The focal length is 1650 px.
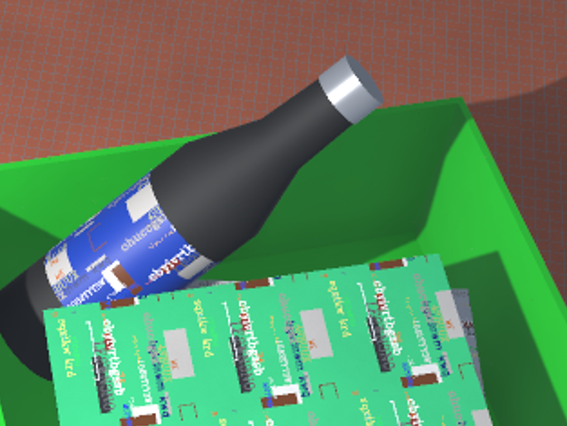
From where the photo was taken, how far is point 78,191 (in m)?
0.906

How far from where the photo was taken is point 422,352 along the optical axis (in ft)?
2.757

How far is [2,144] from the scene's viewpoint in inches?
40.95

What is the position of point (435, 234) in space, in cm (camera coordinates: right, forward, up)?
(9.0, 100.7, -1.3)

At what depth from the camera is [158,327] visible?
84.1 cm

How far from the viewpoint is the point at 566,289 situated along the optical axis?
3.385 ft

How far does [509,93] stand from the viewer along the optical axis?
113.1 centimetres

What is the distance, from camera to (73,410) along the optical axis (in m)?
0.810

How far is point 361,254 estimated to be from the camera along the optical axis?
1.022m

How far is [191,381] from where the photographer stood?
32.40 inches
